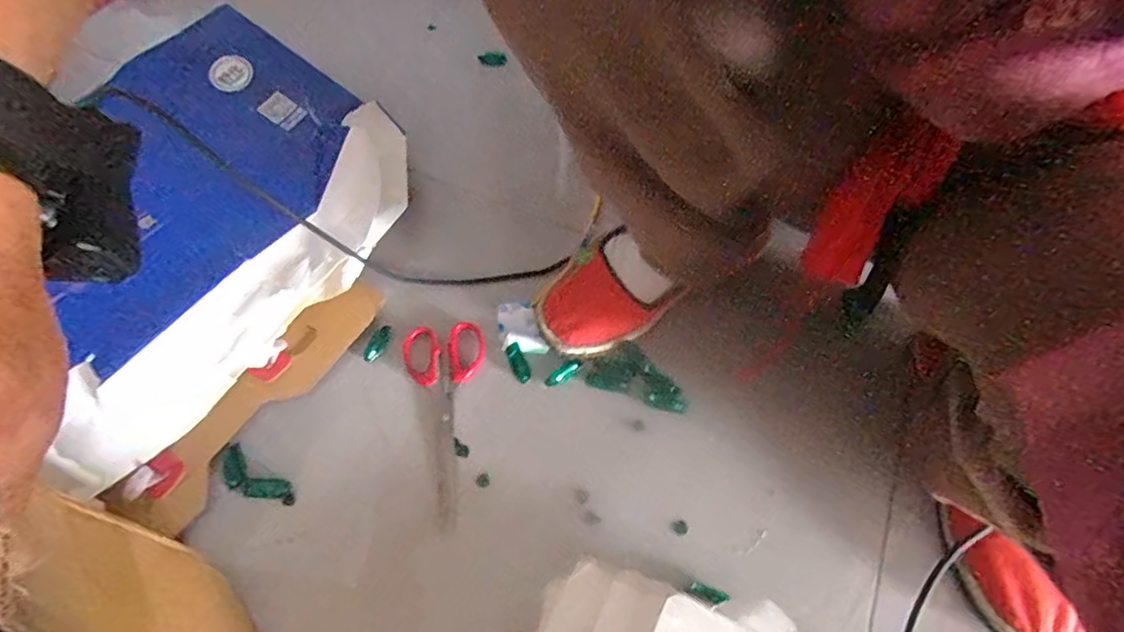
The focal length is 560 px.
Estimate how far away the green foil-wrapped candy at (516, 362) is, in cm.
47.0
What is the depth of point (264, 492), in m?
0.41
